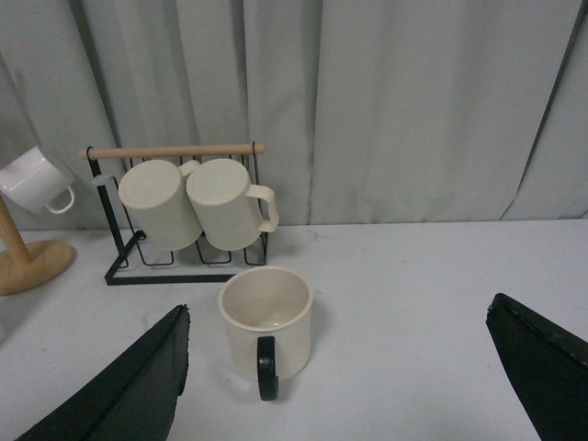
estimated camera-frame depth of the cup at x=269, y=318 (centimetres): 45
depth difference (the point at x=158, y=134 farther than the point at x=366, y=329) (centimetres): 9
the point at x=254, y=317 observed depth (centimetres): 43
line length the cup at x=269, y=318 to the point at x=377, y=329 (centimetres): 13
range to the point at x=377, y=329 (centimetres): 43
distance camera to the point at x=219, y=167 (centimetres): 44
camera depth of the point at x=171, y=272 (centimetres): 53
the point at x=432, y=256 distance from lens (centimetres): 55
